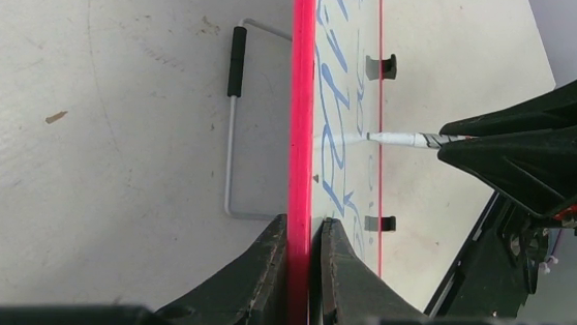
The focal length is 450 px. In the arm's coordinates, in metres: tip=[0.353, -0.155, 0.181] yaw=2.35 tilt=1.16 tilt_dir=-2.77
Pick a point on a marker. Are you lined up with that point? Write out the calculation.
Marker: at (420, 140)
Spot straight below the gripper: (125, 226)
Gap right in the image ~ 0.135 m
Gap up in the image ~ 0.057 m
Image right, in the arm's axes = (cos(yaw), sin(yaw)) = (cos(2.35), sin(2.35)) = (-0.703, 0.711)
Image up, in the arm's axes = (-sin(yaw), cos(yaw)) = (-0.711, -0.703)
Move = gap right * image right + gap up * image up = 0.135 * (-0.703, 0.711) + 0.057 * (-0.711, -0.703) = (-0.135, 0.056) m
New position = tip + move = (0.353, -0.155) + (-0.135, 0.056) = (0.218, -0.099) m
Length of the move = sqrt((-0.135)**2 + 0.056**2) = 0.146 m
Lined up (within 0.02 m)? 0.146 >= 0.02, so no
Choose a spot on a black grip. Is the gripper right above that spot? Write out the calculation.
Black grip: at (238, 47)
Spot straight below the gripper: (125, 226)
Gap right in the image ~ 0.073 m
Gap up in the image ~ 0.137 m
Image right, in the arm's axes = (cos(yaw), sin(yaw)) = (cos(2.35), sin(2.35)) = (-0.703, 0.711)
Image up, in the arm's axes = (-sin(yaw), cos(yaw)) = (-0.711, -0.703)
Move = gap right * image right + gap up * image up = 0.073 * (-0.703, 0.711) + 0.137 * (-0.711, -0.703) = (-0.149, -0.044) m
New position = tip + move = (0.353, -0.155) + (-0.149, -0.044) = (0.204, -0.199) m
Length of the move = sqrt((-0.149)**2 + (-0.044)**2) = 0.155 m
Lined up (within 0.02 m)? 0.155 >= 0.02, so no
